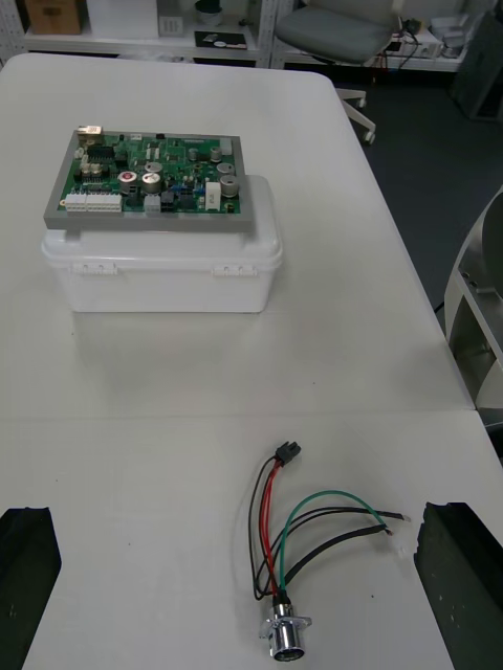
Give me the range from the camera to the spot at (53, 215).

15.1 inches

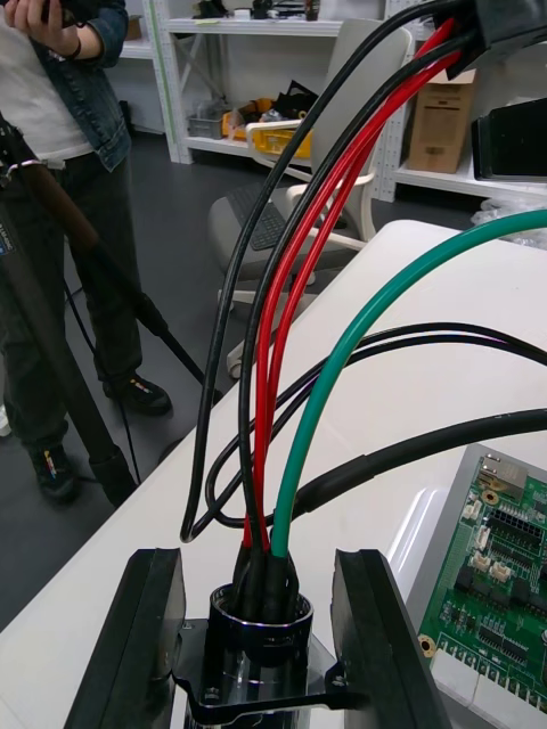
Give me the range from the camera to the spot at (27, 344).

37.7 inches

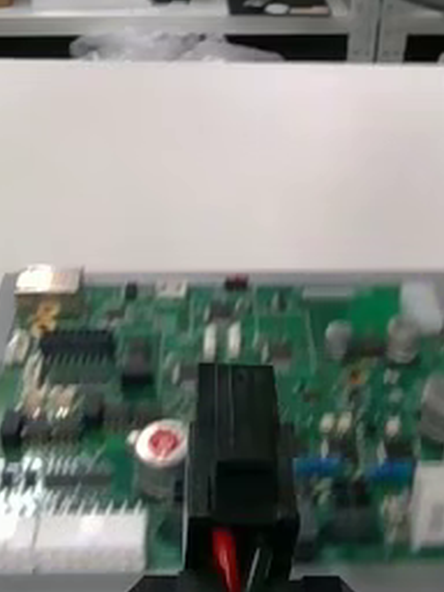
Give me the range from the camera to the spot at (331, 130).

33.7 inches

